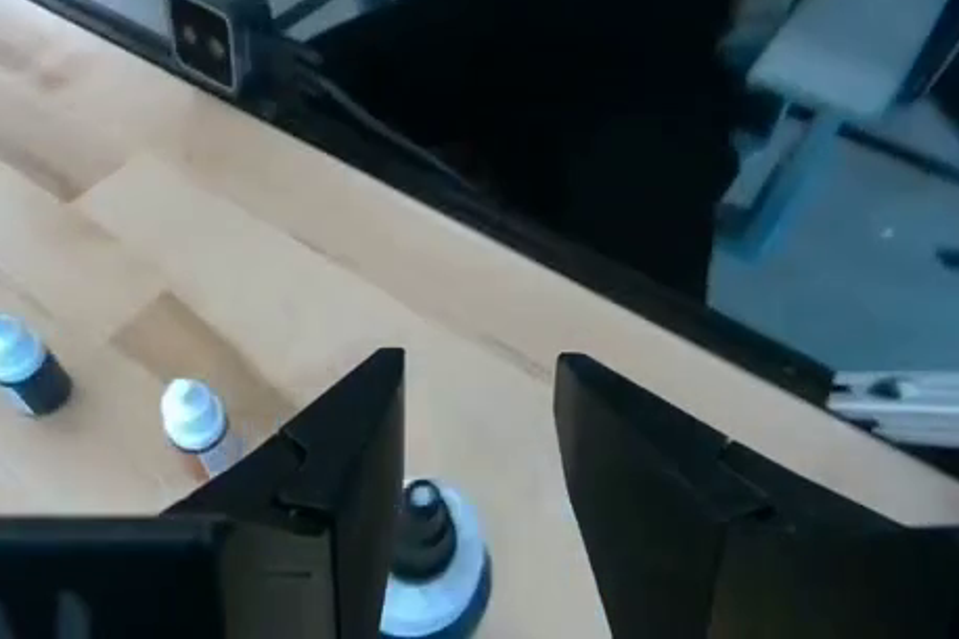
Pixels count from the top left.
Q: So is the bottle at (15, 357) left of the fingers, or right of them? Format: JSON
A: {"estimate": "left"}
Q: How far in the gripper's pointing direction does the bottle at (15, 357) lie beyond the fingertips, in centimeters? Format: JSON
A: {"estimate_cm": 9.8}
